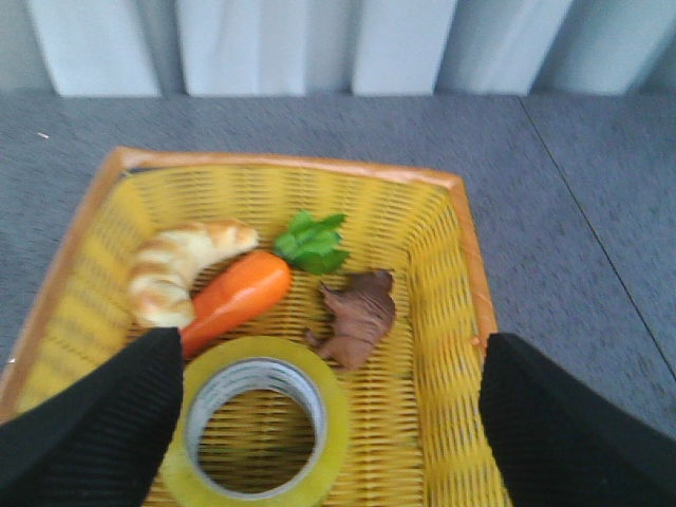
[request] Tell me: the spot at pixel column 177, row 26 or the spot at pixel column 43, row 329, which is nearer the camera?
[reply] the spot at pixel column 43, row 329
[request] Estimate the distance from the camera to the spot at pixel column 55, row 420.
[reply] 2.9in
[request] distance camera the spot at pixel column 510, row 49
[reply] 22.3in
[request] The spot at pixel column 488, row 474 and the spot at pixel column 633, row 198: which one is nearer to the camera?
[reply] the spot at pixel column 488, row 474
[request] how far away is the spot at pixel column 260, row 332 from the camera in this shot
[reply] 15.4in
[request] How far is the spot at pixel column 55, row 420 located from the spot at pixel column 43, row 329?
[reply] 10.8in
